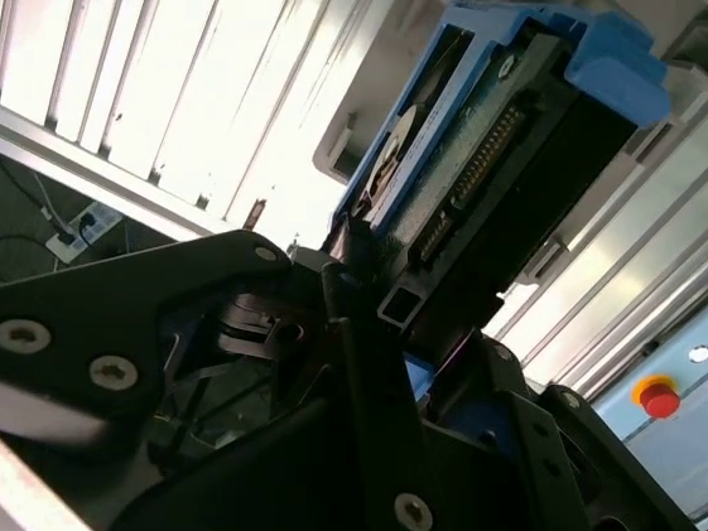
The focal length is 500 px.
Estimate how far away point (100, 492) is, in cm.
6.3
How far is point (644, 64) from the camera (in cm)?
8.8
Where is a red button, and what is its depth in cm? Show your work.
Pixel: (660, 400)
Edges: (646, 388), (672, 414)
Span in the image = √((672 − 646)² + (414 − 388)²) = 37 px
Actual span ≈ 3.0 cm
Depth = focal length × actual span / span in the image = 500 × 3.0 / 37 = 40.5 cm
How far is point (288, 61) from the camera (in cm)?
34.2
